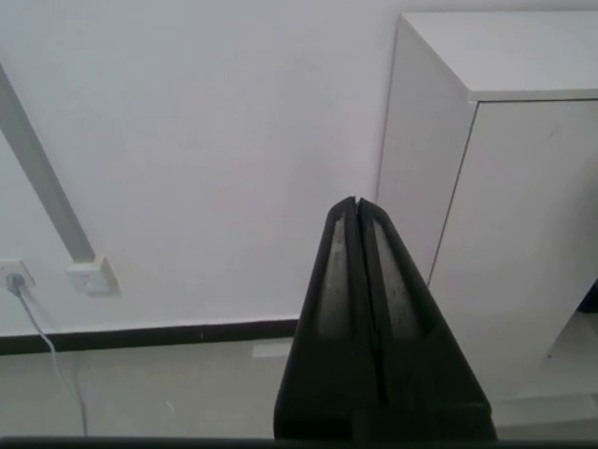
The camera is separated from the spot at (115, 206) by 29 in.
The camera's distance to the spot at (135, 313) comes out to 37 in.
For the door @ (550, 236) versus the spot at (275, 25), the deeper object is the spot at (275, 25).
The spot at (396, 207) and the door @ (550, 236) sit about 8 in from each other.
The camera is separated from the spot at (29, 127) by 25 in.
